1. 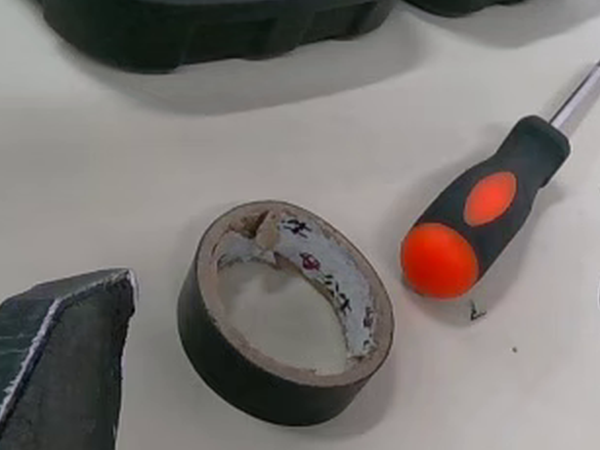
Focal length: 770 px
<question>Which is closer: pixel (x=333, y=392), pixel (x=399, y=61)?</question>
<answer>Pixel (x=333, y=392)</answer>
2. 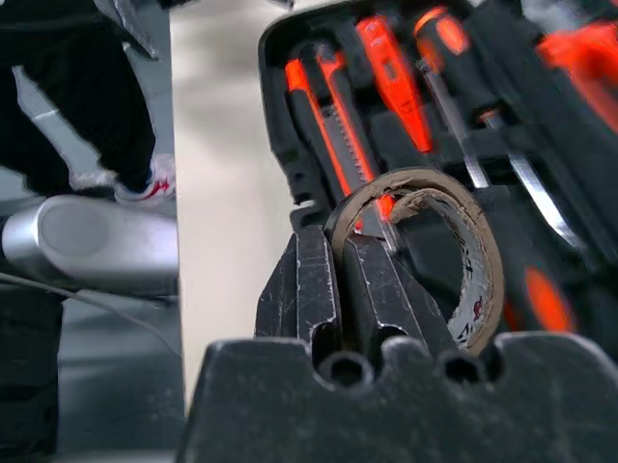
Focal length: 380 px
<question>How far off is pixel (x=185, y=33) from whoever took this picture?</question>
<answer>~0.281 m</answer>
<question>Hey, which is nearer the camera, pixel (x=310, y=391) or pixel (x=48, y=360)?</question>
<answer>Pixel (x=310, y=391)</answer>
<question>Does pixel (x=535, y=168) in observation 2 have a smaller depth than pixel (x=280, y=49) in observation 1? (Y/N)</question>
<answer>Y</answer>
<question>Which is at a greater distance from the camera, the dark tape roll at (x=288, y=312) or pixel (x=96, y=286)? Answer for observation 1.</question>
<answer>The dark tape roll at (x=288, y=312)</answer>
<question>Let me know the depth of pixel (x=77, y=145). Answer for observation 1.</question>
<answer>~0.212 m</answer>
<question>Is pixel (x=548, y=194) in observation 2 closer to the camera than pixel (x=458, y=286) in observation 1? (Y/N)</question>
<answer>Y</answer>
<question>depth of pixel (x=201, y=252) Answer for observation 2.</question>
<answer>~0.209 m</answer>
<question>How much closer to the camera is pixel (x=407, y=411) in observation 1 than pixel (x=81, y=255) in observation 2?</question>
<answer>0.161 m</answer>
